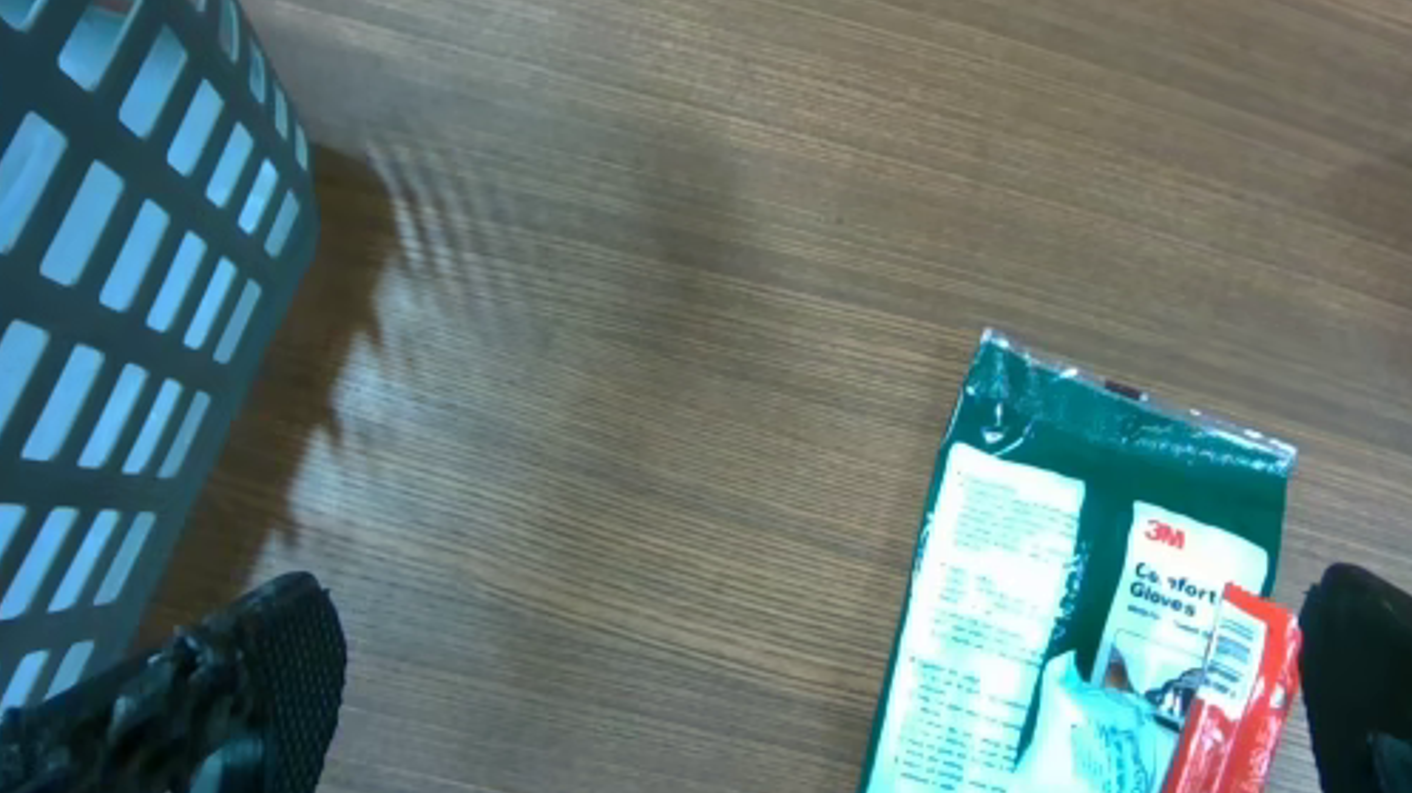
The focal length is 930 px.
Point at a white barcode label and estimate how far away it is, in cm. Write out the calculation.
Position in the image: (1234, 655)
Endpoints: (1221, 709), (1245, 615)
Size in the image = sqrt((1245 - 1221)^2 + (709 - 615)^2) = 97 px
Actual size ≈ 3.4 cm
Depth = focal length * actual size / size in the image = 930 * 3.4 / 97 = 32.6 cm
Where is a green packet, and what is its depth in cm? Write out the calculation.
Position in the image: (1109, 498)
Endpoints: (915, 565), (1208, 638)
Size in the image = sqrt((1208 - 915)^2 + (638 - 565)^2) = 302 px
Actual size ≈ 11.1 cm
Depth = focal length * actual size / size in the image = 930 * 11.1 / 302 = 34.2 cm
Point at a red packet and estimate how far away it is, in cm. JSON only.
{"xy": [1234, 717], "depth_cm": 32.8}
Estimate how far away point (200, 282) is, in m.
0.254
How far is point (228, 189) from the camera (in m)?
0.256
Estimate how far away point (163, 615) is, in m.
0.302
